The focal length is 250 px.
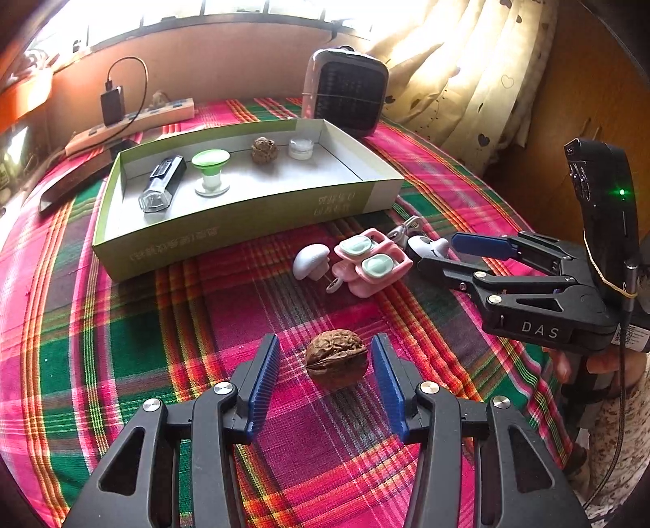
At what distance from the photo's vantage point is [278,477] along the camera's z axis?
0.281 feet

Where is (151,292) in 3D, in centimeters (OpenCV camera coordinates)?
(-10.8, 1.0, 12.8)

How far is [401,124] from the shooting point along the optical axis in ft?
1.80

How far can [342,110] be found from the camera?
0.29 metres

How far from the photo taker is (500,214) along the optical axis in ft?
0.98

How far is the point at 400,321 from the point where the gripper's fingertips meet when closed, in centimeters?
5.3

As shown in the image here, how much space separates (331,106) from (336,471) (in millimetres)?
374

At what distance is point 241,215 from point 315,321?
3.07 inches

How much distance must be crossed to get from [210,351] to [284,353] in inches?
1.56

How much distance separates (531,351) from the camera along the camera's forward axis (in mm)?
155

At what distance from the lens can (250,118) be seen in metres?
0.34

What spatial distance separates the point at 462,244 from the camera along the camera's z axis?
0.626 ft

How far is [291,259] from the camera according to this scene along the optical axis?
16.6cm

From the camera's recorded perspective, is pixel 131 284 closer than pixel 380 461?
No

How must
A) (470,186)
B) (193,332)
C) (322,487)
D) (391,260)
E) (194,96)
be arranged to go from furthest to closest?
(194,96) → (470,186) → (391,260) → (193,332) → (322,487)

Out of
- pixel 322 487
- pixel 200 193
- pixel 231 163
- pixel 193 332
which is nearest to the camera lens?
pixel 322 487

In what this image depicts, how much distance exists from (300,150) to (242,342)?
0.21 meters

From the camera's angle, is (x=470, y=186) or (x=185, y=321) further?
(x=470, y=186)

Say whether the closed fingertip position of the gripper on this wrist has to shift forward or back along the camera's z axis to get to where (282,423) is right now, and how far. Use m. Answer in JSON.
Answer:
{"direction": "back", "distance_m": 0.027}

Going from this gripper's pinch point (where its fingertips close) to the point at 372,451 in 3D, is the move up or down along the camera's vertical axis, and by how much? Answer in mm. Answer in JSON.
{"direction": "down", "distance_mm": 52}

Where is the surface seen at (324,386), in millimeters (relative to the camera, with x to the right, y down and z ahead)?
(0, 53, 113)

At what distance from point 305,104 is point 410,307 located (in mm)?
300

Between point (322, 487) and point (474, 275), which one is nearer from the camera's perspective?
point (322, 487)

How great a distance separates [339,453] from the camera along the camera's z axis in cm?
9.8

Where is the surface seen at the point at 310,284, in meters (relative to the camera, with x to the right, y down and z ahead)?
(-0.009, 0.005, 0.156)

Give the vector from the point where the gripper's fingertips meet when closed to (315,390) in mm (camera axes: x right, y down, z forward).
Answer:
(-4, 22, -14)

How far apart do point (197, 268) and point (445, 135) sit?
78.7 cm
